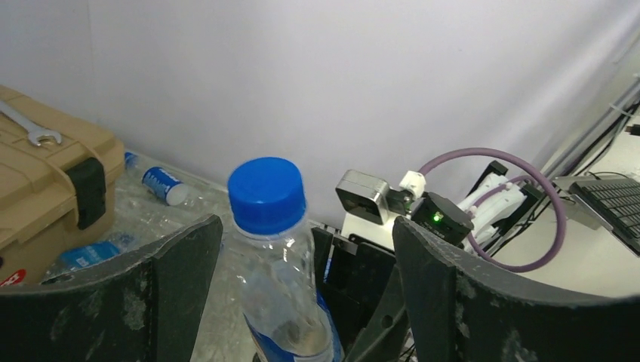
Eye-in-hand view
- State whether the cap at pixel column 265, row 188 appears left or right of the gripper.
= left
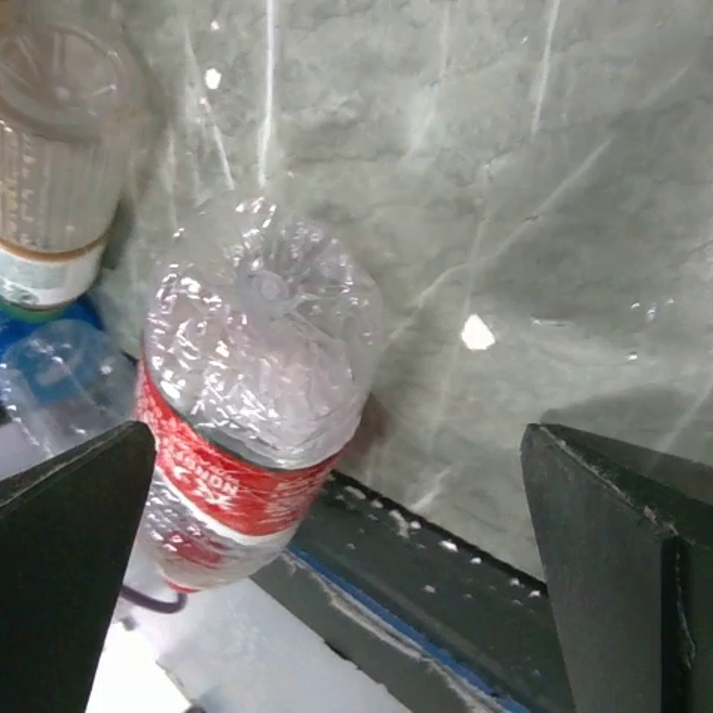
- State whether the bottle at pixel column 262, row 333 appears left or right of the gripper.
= left
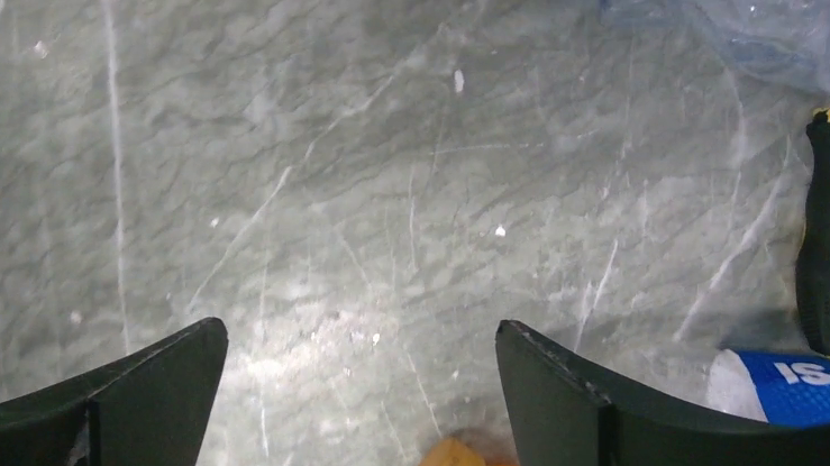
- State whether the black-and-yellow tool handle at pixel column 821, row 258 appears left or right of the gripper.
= right
